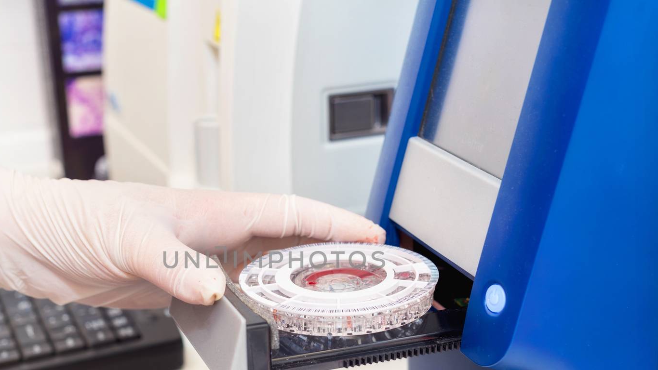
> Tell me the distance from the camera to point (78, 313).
66.7cm
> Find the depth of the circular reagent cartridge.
45.3cm
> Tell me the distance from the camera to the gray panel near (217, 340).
42.9cm
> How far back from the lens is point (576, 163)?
39.9cm
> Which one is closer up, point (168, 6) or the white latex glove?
The white latex glove
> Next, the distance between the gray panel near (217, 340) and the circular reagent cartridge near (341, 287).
5.7cm
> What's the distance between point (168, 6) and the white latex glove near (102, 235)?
22.2cm
